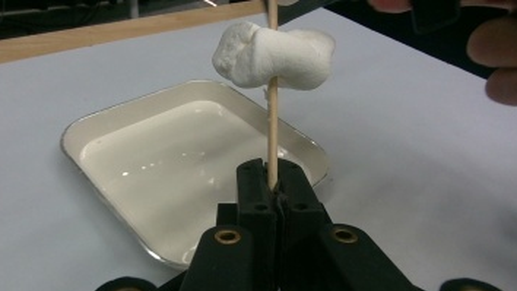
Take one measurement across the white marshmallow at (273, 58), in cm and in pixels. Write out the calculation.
True size ≈ 4.2 cm
Edges: (216, 51), (330, 65)
Size in the image = √((330 - 216)² + (65 - 51)²) = 115 px
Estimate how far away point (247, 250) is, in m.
0.066
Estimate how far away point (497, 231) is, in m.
0.233
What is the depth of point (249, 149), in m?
0.258
